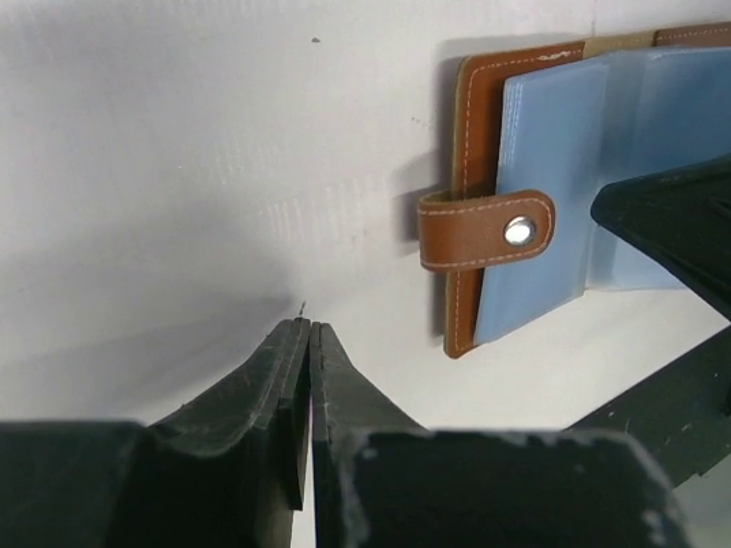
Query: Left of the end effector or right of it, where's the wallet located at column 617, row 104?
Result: right
